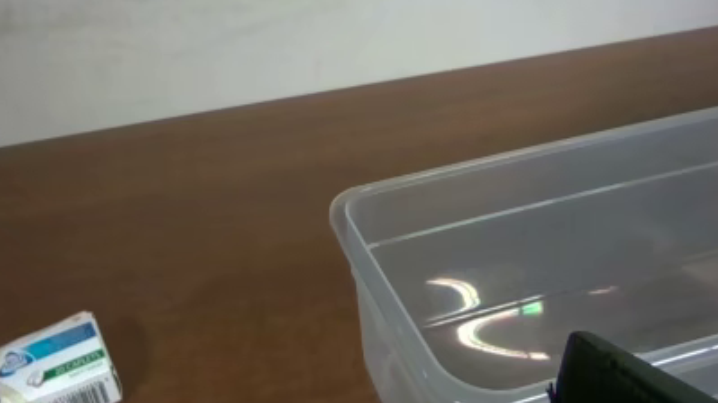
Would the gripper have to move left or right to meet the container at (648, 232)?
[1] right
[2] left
[1]
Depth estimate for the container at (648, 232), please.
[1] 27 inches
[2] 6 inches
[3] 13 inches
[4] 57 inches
[3]
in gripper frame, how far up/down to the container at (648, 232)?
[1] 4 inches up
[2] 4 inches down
[2]
